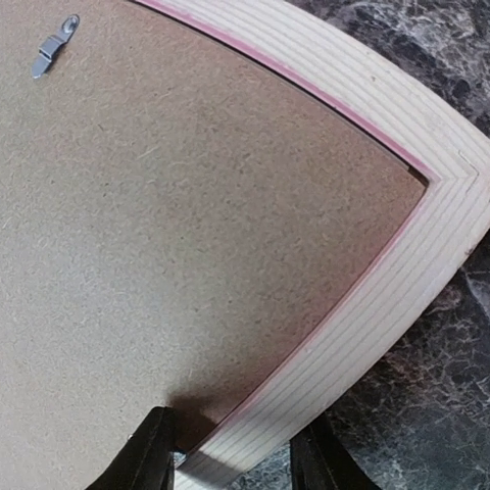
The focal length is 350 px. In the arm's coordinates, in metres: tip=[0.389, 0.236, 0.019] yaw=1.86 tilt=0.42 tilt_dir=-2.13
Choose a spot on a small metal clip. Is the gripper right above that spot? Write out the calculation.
Small metal clip: at (52, 45)
Going straight down, the gripper lands at: (234, 423)
Offset right in the picture ≈ -0.063 m
Offset up in the picture ≈ 0.120 m
Picture right, in the arm's axes = (cos(yaw), sin(yaw)) = (cos(1.86), sin(1.86)) = (-0.285, 0.958)
Picture up, in the arm's axes = (-sin(yaw), cos(yaw)) = (-0.958, -0.285)
Move = offset right × picture right + offset up × picture up = -0.063 × (-0.285, 0.958) + 0.120 × (-0.958, -0.285) = (-0.097, -0.095) m
Goal = tip + move = (0.389, 0.236) + (-0.097, -0.095) = (0.292, 0.141) m
Distance to move = √((-0.097)² + (-0.095)²) = 0.136 m
Lined up (within 0.02 m)? 0.136 ≥ 0.02, so no
